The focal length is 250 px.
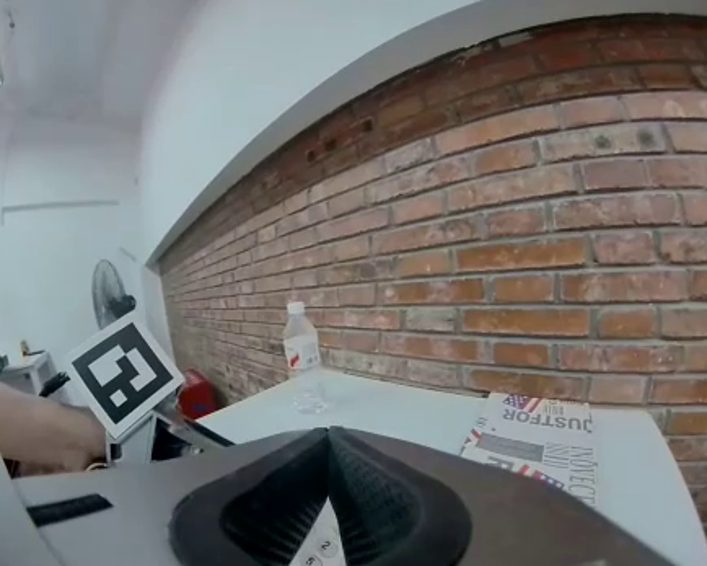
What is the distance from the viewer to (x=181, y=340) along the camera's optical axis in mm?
1763

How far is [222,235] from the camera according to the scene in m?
1.06

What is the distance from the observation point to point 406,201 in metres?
0.52

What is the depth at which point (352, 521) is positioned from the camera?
7.2 centimetres

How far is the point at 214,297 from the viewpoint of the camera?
1.19 m

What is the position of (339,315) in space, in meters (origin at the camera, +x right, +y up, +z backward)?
(-0.037, -0.088, -0.659)

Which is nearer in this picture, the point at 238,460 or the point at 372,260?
the point at 238,460

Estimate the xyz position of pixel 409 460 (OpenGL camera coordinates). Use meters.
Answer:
(0.021, -0.062, -0.074)

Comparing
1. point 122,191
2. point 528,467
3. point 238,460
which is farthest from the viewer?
point 122,191

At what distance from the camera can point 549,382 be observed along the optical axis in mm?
370

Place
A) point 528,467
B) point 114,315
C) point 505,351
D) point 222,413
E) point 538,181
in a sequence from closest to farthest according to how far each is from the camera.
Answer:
point 528,467 < point 538,181 < point 505,351 < point 222,413 < point 114,315

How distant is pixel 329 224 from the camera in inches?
25.88

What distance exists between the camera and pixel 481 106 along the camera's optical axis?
1.335 feet

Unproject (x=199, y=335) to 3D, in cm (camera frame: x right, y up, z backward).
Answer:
(-101.8, -33.3, -141.9)

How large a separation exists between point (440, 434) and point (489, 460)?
0.12m

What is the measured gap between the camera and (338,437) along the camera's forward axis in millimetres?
91

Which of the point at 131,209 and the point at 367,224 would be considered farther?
the point at 131,209

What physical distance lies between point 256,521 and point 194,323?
5.774 feet

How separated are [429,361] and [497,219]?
0.32 metres

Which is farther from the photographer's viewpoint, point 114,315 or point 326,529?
point 114,315

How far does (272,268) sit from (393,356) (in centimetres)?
51.1

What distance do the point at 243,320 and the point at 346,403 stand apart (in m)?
0.70

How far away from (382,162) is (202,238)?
112.0cm
